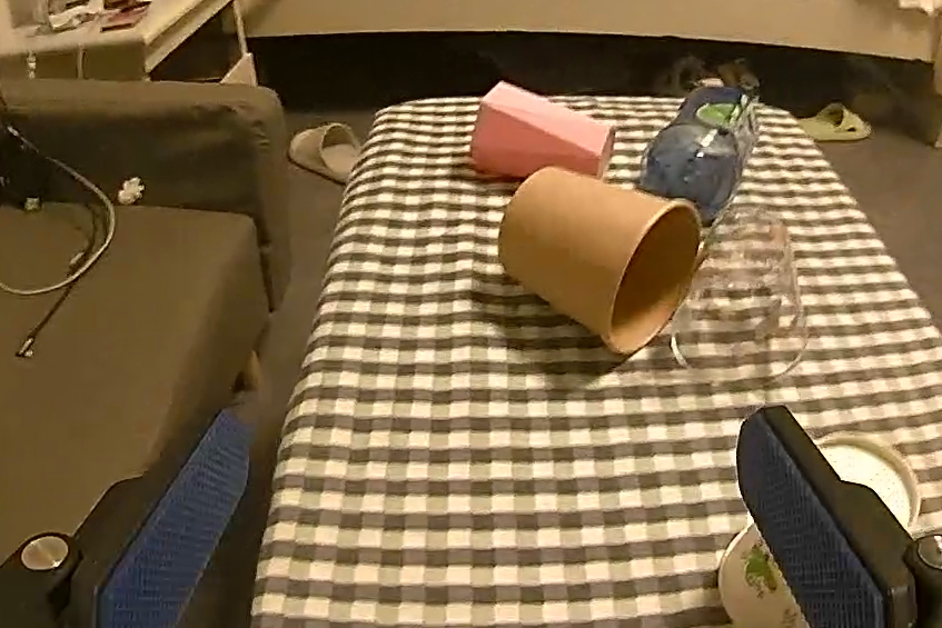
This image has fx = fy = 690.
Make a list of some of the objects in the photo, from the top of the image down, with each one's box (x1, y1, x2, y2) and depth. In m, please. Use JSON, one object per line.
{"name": "slipper", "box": [800, 103, 872, 142], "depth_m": 1.648}
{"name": "slipper", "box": [288, 122, 360, 183], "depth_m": 1.502}
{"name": "brown cardboard cup", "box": [499, 167, 700, 355], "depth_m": 0.338}
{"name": "clear plastic container", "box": [671, 208, 807, 383], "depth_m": 0.405}

